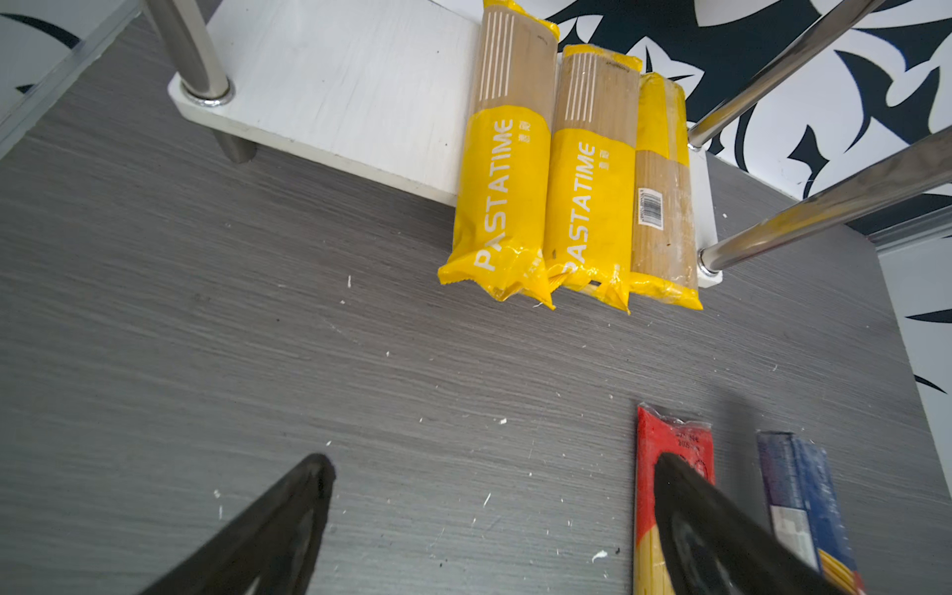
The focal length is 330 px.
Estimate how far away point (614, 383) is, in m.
0.346
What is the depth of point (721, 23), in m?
0.427
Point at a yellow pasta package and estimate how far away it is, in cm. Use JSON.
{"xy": [590, 205], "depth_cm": 28.4}
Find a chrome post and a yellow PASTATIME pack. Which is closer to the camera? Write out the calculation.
Chrome post: pixel (732, 251), depth ≈ 32.5 cm
Yellow PASTATIME pack: pixel (504, 176), depth ≈ 24.7 cm
Comparison: 24.7 < 32.5
Answer: yellow PASTATIME pack
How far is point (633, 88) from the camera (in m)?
0.355
